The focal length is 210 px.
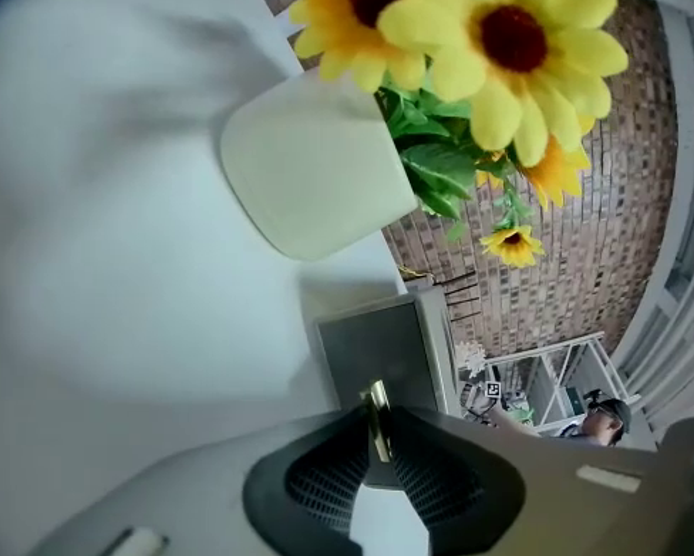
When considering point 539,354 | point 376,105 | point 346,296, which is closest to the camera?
point 376,105

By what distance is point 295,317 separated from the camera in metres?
0.112

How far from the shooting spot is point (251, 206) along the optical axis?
97mm

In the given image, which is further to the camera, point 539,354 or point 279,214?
point 539,354

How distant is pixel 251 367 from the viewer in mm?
81

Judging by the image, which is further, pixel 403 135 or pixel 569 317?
pixel 569 317

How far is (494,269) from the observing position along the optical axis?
3.227 ft

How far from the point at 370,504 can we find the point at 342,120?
0.222 metres

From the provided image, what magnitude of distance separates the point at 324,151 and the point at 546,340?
75.66 inches

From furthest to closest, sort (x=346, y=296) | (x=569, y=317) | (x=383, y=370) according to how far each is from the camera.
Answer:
1. (x=569, y=317)
2. (x=346, y=296)
3. (x=383, y=370)

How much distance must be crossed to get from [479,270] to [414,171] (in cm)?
111.4

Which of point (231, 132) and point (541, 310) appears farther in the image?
point (541, 310)

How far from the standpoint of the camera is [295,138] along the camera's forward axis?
81mm

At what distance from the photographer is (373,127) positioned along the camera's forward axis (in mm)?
78

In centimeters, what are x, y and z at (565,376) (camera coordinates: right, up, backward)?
(212.7, -91.7, -132.7)

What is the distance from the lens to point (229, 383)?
7.1 centimetres

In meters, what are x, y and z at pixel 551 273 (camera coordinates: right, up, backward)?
(1.132, 0.060, -0.896)

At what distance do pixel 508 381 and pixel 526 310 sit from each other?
0.986 m

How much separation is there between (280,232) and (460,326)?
4.696ft

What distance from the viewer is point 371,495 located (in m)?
0.107

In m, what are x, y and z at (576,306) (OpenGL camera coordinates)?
(1.512, -0.141, -0.947)

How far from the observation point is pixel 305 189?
0.092 metres

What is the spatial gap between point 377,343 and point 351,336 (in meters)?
0.014
